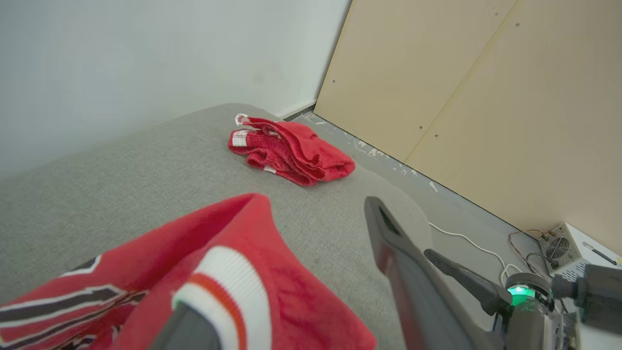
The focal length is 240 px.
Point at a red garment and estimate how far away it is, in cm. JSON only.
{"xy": [285, 149], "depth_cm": 35.0}
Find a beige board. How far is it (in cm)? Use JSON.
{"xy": [411, 44], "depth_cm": 105.6}
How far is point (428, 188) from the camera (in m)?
1.292
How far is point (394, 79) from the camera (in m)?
1.156
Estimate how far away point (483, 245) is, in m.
1.094
